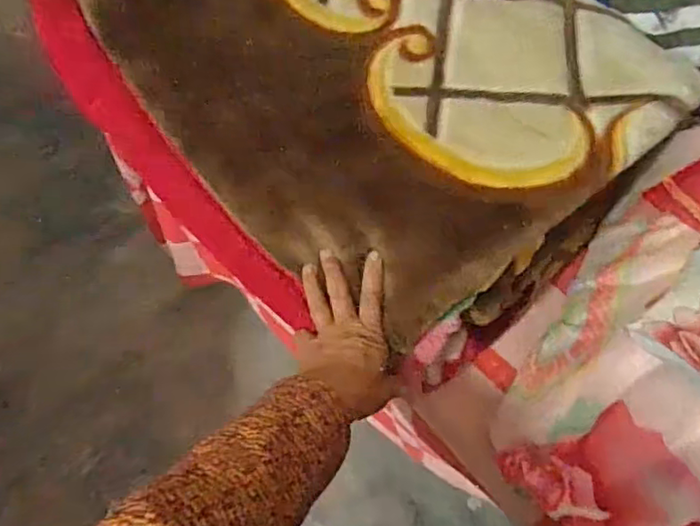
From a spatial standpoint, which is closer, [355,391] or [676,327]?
[676,327]

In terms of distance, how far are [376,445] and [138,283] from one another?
22.58 inches

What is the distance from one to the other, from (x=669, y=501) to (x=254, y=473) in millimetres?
261

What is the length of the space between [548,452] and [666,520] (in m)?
0.085

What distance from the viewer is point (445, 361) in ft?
1.839

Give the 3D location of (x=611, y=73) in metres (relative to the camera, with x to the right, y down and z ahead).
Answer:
(0.262, -0.189, 0.573)

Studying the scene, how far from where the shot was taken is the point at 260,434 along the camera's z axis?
1.330 ft

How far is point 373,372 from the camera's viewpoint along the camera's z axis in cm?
51.3

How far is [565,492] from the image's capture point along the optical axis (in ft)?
1.377

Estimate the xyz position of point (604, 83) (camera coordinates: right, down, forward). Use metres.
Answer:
(0.251, -0.177, 0.566)

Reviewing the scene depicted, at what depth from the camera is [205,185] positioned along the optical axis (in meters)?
0.584

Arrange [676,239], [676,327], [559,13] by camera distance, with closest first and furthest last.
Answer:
[676,327] < [676,239] < [559,13]

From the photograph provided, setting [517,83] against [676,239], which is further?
[517,83]

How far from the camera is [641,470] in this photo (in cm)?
40.1

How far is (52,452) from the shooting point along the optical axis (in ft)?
3.755

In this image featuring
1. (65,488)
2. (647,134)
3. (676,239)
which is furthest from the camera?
(65,488)

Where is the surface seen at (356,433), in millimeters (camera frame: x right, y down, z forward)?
(11, 272, 996)

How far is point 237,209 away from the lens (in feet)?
1.872

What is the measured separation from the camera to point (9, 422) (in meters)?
1.118

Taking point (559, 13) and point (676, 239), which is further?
point (559, 13)

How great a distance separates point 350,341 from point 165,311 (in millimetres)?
803

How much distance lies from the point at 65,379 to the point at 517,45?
1.001 m

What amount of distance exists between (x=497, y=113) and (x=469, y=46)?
0.298ft
